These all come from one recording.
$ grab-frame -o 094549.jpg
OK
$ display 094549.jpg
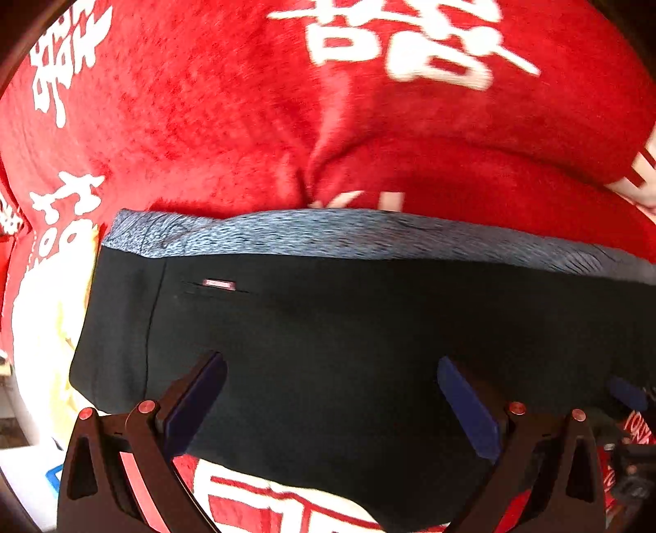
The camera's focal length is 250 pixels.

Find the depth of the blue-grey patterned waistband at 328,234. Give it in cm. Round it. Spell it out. Eighteen centimetres
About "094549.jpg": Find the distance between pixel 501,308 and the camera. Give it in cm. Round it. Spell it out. Fifteen centimetres
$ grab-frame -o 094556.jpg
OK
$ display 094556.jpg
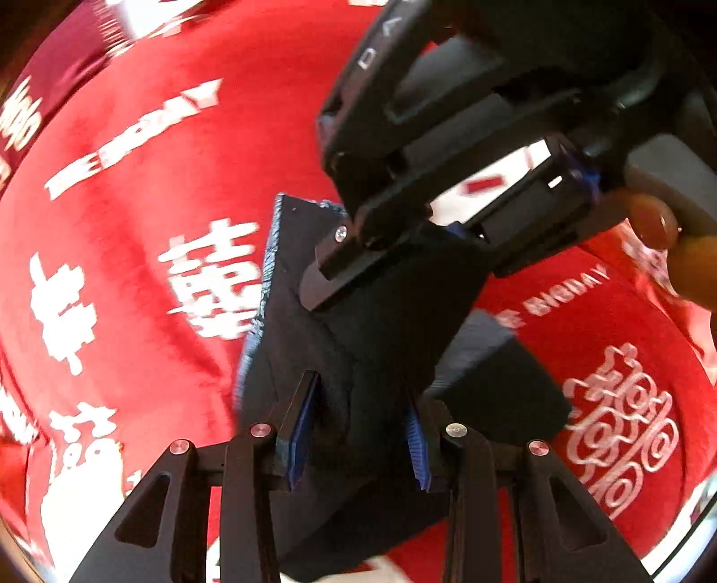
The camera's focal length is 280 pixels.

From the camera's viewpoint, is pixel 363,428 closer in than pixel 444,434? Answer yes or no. No
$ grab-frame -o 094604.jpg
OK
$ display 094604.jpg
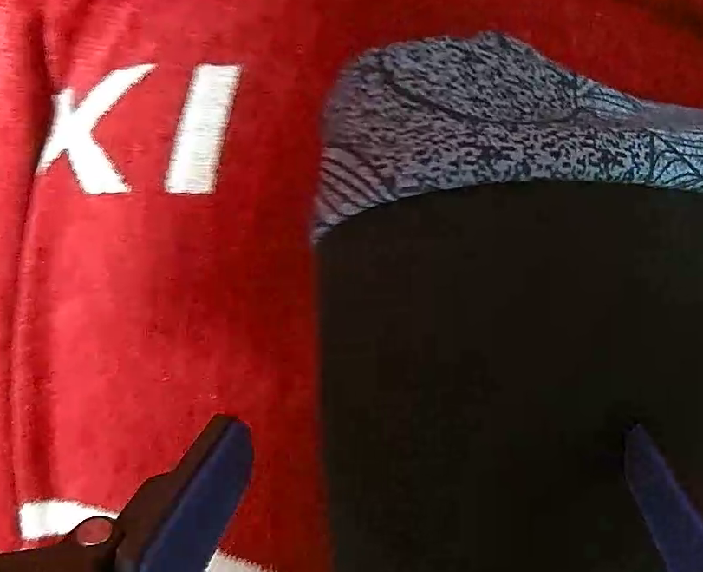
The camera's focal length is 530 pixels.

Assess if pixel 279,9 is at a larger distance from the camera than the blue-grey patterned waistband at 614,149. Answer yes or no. Yes
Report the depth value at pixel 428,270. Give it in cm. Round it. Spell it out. Ten centimetres
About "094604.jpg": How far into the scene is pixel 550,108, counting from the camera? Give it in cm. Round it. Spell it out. Ten centimetres
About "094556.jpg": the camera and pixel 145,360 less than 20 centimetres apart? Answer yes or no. No
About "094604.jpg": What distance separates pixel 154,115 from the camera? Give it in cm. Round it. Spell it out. Eighteen centimetres
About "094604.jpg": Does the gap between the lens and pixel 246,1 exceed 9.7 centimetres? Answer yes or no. Yes
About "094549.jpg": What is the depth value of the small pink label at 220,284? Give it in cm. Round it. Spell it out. Eighteen centimetres
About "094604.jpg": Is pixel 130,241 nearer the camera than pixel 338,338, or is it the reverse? Pixel 338,338
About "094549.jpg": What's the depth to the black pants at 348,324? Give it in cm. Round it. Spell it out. Sixteen centimetres
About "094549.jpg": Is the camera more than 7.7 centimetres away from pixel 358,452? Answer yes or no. Yes
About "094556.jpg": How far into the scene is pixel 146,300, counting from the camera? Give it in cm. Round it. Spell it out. Thirty-one centimetres
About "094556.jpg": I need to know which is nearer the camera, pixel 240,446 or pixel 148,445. Pixel 240,446
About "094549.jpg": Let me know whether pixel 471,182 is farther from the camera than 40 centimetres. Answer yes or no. No
